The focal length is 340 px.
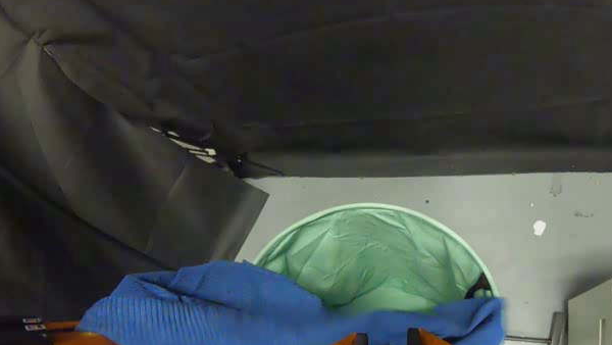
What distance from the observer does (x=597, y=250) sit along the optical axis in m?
0.62

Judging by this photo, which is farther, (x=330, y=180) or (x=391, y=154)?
(x=330, y=180)

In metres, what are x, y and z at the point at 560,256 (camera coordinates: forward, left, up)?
(0.672, -0.690, -0.256)

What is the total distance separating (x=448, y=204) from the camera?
93.7cm

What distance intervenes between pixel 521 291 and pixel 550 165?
46.4cm

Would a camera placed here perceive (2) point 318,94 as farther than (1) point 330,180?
No

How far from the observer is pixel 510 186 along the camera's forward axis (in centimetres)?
88.6

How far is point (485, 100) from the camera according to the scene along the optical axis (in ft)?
2.22

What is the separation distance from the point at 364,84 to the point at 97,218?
32.98 inches

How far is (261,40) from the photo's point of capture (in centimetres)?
65.8

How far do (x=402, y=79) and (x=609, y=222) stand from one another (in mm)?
783

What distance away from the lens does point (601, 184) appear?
729 mm

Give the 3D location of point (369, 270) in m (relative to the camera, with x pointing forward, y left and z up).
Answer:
(0.645, -0.128, -0.233)

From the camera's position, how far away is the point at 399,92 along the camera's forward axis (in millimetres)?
729

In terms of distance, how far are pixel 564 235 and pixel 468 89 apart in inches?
21.96

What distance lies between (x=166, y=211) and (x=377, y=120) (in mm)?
725

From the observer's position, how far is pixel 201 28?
63.4 centimetres

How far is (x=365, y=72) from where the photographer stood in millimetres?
696

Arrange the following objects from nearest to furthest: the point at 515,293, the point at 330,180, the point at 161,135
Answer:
1. the point at 515,293
2. the point at 161,135
3. the point at 330,180

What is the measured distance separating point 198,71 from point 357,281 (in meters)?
0.69

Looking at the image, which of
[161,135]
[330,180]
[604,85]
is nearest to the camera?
[604,85]

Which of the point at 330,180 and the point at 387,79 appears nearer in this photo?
the point at 387,79

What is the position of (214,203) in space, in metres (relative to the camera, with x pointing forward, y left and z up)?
(1.119, 0.324, -0.117)
